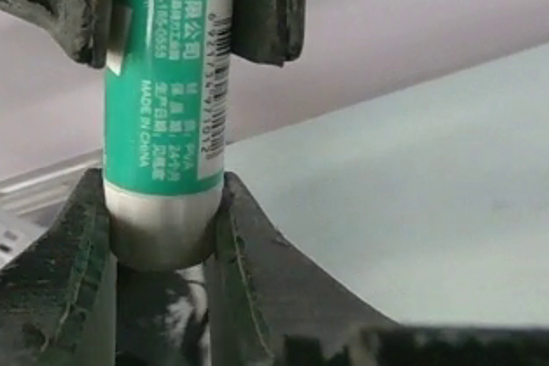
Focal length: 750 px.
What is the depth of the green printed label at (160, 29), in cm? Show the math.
Actual span ≈ 1.7 cm
Opposite edges: (113, 29), (230, 31)
Span in the image = √((230 − 113)² + (31 − 29)²) = 117 px
Depth = focal length × actual span ÷ span in the image = 750 × 1.7 ÷ 117 = 10.9 cm
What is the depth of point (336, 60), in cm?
76.8
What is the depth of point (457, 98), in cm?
70.5
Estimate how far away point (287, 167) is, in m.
0.71
